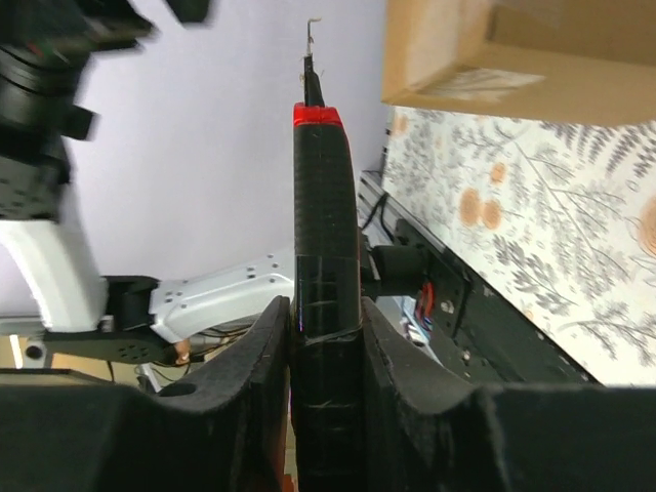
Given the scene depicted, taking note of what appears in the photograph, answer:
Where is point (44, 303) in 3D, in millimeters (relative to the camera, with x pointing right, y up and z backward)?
(-277, -56, -428)

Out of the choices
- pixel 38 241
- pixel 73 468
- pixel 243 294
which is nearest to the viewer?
pixel 73 468

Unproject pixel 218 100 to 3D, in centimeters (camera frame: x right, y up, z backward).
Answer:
(-17.5, 23.3, -71.2)

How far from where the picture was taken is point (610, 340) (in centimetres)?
29.0

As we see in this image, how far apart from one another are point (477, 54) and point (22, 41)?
0.755 feet

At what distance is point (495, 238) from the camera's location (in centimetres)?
41.6

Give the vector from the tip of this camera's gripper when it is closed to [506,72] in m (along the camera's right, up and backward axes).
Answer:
(0.075, 0.092, -0.035)

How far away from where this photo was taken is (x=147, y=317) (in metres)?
0.495

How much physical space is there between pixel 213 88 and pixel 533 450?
0.747 m

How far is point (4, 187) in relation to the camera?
326 mm

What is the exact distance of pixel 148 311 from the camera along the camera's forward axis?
0.499 m

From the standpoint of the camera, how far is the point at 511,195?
0.392 metres

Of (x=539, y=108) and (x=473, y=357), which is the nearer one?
(x=539, y=108)

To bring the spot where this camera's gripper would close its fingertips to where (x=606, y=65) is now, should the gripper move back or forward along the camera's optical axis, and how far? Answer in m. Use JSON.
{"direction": "forward", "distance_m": 0.024}

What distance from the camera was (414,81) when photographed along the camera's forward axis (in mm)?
217

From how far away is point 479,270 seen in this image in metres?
0.441

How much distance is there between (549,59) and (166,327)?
450 millimetres

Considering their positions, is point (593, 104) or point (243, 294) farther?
point (243, 294)

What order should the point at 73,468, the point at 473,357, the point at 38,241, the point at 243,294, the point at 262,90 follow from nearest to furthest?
the point at 73,468
the point at 38,241
the point at 473,357
the point at 243,294
the point at 262,90

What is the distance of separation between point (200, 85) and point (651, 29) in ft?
2.110

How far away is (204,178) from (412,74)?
599mm

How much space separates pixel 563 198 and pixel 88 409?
1.185 feet

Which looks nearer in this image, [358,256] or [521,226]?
[358,256]

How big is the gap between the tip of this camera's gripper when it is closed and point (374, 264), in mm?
369

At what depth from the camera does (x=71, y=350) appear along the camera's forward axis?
1.567 ft

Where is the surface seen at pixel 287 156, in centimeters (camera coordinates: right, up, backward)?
(-7.1, 15.6, -77.4)

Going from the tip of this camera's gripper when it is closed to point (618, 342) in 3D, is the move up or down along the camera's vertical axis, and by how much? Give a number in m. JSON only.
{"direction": "down", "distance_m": 0.043}
